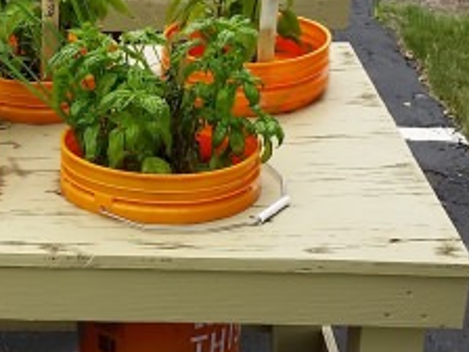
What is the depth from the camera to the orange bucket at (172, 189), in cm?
189.0
